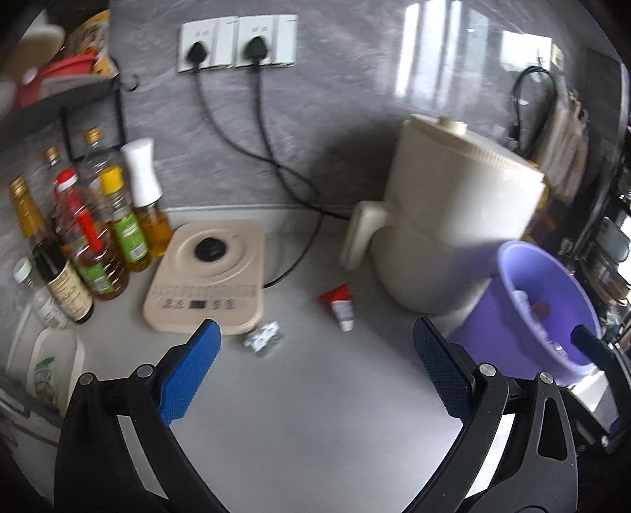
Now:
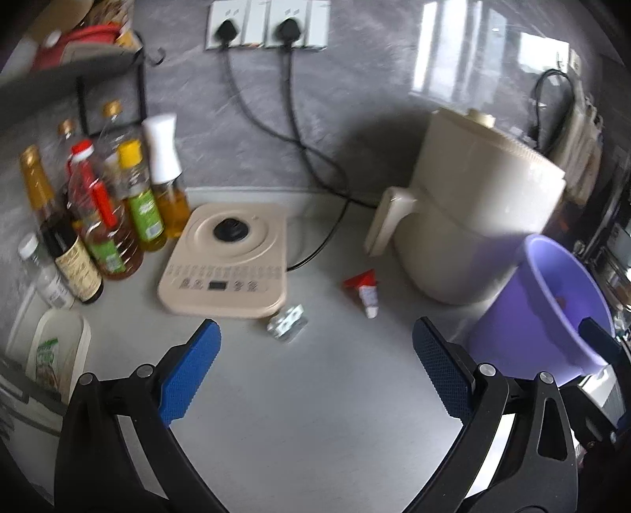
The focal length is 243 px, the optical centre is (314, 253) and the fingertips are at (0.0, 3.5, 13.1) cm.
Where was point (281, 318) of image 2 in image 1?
[257, 335]
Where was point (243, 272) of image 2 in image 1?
[222, 290]
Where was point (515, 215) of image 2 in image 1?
[490, 223]
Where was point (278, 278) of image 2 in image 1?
[254, 295]
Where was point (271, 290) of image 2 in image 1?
[247, 307]
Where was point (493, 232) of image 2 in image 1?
[468, 241]
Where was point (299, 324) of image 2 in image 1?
[274, 340]
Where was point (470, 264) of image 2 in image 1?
[445, 275]
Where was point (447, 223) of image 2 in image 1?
[420, 235]
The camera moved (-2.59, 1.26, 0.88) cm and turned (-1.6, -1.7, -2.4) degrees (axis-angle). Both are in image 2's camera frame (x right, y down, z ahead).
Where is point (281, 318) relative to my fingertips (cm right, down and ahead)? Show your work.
Same point in image 1: (257, 335)
Lens distortion: too large to triangulate
Depth by eye ≈ 26.6 cm
Right of the camera ≈ -3.7 cm
Down from the camera ≈ 7.4 cm
Offset = (right, down, depth) - fingertips = (-3.7, 7.4, 26.6) - (0.0, 3.5, 13.1) = (-3.7, 3.9, 13.5) cm
Between the fingers? no
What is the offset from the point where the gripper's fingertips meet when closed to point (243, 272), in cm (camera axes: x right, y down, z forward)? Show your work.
Same point in image 1: (222, 290)
Lens distortion: too large to triangulate
Depth by eye ≈ 30.5 cm
Right of the camera ≈ -9.2 cm
Down from the camera ≈ 2.5 cm
Offset = (right, down, depth) - fingertips = (-9.2, 2.5, 30.5) - (0.0, 3.5, 13.1) = (-9.2, -1.0, 17.4) cm
Between the fingers? no
